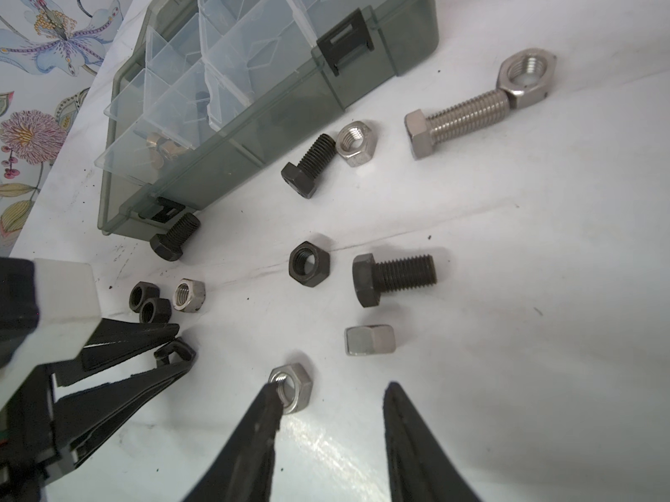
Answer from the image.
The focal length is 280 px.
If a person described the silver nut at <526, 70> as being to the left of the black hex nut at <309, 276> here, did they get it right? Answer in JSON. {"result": "no"}
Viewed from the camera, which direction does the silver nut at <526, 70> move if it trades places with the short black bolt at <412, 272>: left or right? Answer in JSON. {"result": "left"}
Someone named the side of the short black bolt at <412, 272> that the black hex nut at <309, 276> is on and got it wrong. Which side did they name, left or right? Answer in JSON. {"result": "right"}
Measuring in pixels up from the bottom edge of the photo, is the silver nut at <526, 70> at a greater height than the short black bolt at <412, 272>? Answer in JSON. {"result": "yes"}
